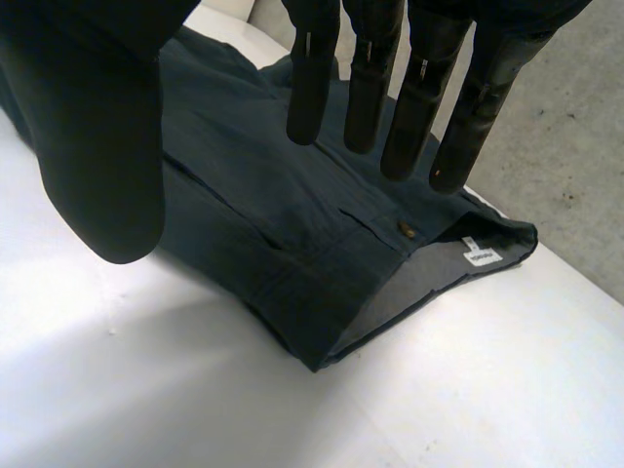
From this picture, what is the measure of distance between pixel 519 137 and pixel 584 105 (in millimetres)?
89

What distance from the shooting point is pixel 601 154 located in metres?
0.53

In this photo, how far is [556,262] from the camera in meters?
0.53

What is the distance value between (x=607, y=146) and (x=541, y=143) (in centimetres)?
8.0

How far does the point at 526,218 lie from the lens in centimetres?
59.5

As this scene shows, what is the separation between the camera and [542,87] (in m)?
0.56

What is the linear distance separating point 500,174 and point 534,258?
6.98 inches

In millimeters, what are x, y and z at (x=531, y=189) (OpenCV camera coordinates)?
(344, -64, 588)

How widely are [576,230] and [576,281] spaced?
0.09 metres

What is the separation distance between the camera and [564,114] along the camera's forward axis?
21.65 inches

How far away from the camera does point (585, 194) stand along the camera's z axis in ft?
1.79

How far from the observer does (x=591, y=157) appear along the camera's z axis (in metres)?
0.54

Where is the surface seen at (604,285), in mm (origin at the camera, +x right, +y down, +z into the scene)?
(424, 78, 544)

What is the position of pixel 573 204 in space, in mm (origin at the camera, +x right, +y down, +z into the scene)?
(387, -39, 556)

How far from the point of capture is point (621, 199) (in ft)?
1.71

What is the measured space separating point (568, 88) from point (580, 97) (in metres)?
0.02

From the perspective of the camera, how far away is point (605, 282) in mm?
543
